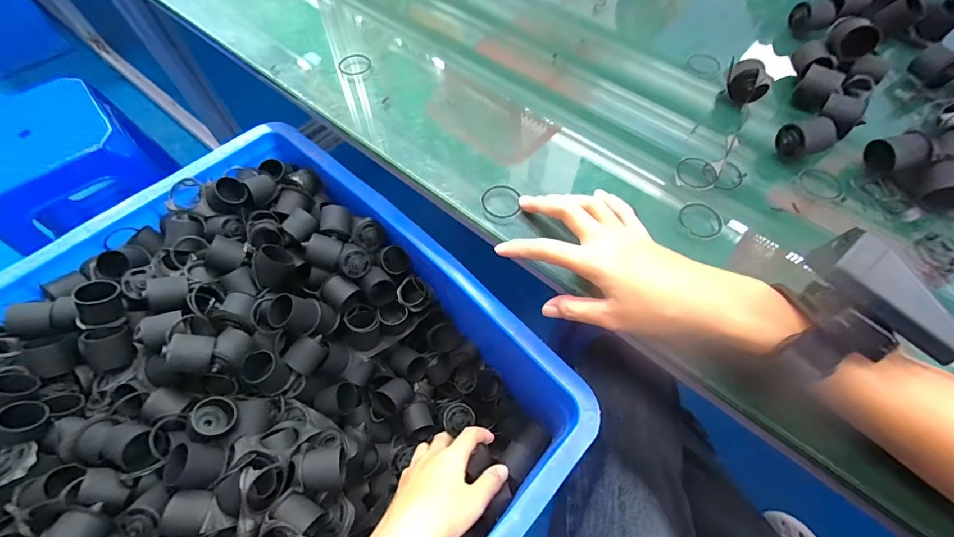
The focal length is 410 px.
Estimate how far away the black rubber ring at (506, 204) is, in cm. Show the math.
Edges: (479, 197), (519, 197)
Physical size: about 3.4 cm
Size in the image = 519 - 479 = 40 px
Distance from the camera = focal length * physical size / size in the image = 410 * 3.4 / 40 = 34.9 cm
